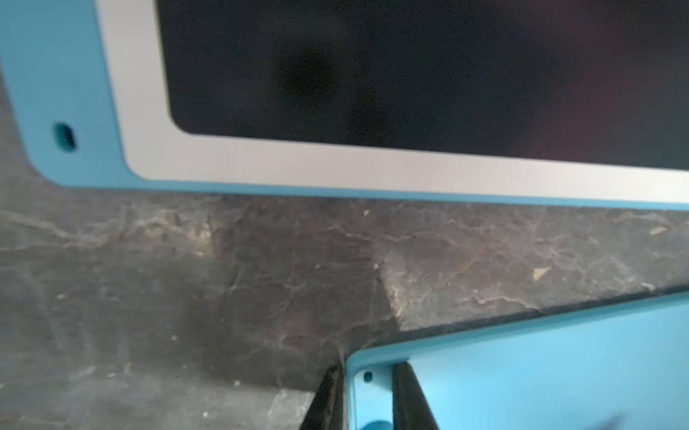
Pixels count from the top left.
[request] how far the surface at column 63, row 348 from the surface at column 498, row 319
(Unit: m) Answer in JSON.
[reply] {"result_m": 0.118}
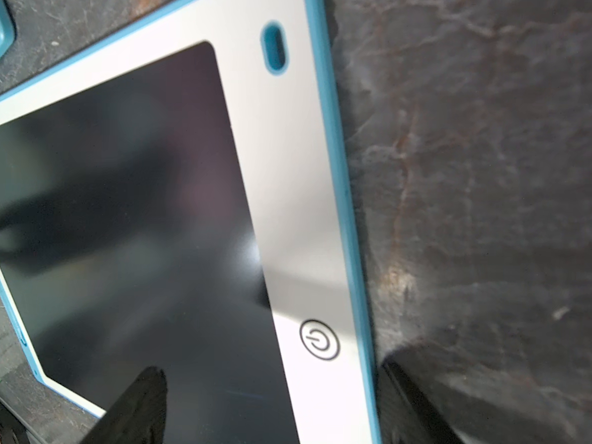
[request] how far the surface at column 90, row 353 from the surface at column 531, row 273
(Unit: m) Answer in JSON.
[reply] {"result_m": 0.208}
